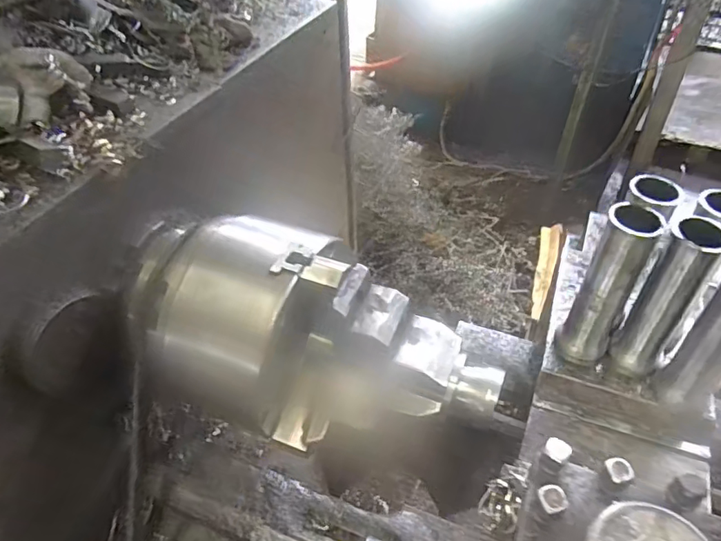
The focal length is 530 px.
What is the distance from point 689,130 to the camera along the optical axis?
2.44 m

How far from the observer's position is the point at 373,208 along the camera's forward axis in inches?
59.77

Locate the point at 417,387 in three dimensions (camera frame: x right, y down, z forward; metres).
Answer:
(0.050, 0.103, 0.463)

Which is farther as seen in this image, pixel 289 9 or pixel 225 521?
pixel 289 9

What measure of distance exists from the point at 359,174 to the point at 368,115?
0.25m

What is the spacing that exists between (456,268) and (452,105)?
102.0 centimetres

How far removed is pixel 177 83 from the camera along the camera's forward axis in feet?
1.91

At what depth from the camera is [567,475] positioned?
38.5 cm

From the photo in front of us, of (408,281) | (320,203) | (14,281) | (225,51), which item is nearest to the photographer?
(14,281)

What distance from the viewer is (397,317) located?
1.542 feet

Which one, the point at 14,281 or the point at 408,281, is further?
the point at 408,281

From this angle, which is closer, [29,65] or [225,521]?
[29,65]

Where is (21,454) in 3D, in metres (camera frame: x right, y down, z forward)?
(-0.309, 0.168, 0.501)

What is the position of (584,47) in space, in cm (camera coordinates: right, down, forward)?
(68.3, -67.7, 157.0)

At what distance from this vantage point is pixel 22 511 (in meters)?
0.52

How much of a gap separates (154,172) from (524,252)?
158.1 centimetres

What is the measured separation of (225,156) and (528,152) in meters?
1.96

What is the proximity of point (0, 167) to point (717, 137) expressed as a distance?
2.76 meters

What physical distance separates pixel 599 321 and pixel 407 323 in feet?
0.73

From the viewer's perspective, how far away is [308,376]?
19.33 inches

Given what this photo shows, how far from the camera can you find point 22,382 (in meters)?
0.47

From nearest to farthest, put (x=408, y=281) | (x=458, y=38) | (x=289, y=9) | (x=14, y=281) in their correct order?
(x=14, y=281)
(x=289, y=9)
(x=408, y=281)
(x=458, y=38)

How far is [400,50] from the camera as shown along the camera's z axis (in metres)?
2.32
